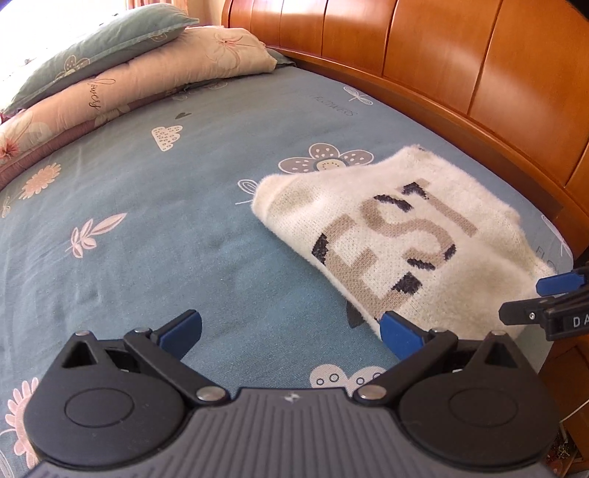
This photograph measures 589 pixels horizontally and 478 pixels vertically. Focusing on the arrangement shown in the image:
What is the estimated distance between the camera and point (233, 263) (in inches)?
12.20

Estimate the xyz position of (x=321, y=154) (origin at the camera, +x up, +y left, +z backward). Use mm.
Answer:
(161, -51, -450)

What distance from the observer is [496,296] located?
20.5 cm

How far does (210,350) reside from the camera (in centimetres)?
24.6

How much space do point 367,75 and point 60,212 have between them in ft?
2.575

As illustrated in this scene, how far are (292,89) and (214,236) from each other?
546 mm

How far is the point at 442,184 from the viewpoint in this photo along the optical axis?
0.291 m

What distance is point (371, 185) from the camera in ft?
0.980

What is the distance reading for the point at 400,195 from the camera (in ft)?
0.923

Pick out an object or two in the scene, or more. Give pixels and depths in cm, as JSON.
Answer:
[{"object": "bed", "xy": [147, 235], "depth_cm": 33.6}, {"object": "headboard", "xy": [460, 63], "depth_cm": 41.8}]

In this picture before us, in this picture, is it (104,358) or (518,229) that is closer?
(104,358)

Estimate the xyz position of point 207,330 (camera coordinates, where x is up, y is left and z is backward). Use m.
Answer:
(-0.083, 0.085, -0.260)

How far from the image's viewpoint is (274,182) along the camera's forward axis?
1.052 ft

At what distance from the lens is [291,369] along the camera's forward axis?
23.6 cm

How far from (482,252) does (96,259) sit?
0.465 m

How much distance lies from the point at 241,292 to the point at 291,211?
0.102m

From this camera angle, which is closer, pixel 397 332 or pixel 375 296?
pixel 397 332

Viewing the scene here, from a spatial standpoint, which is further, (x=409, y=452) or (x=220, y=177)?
(x=220, y=177)
